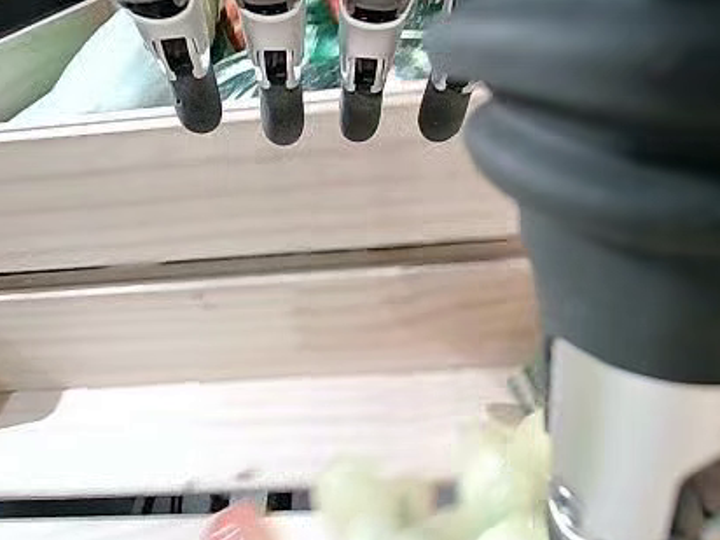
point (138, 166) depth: 241 millimetres
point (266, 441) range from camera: 272 millimetres
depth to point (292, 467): 256 millimetres
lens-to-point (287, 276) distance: 270 millimetres
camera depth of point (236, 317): 282 millimetres
